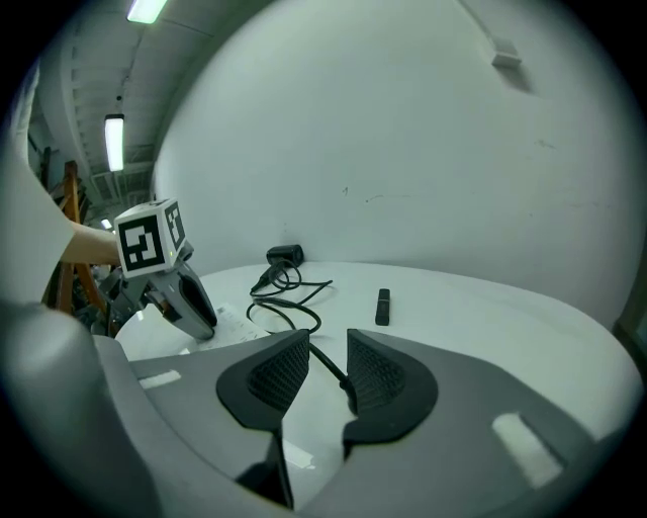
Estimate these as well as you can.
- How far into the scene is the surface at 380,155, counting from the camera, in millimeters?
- Roughly 322 mm.
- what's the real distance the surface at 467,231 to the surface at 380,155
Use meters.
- Looks like 0.279 m.
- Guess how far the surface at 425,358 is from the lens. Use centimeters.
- The surface at 425,358 sits about 5.6 cm away.
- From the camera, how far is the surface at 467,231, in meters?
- 0.282 m from the camera.
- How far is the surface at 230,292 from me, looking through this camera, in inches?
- 14.9 in.
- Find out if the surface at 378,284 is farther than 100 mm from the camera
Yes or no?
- yes
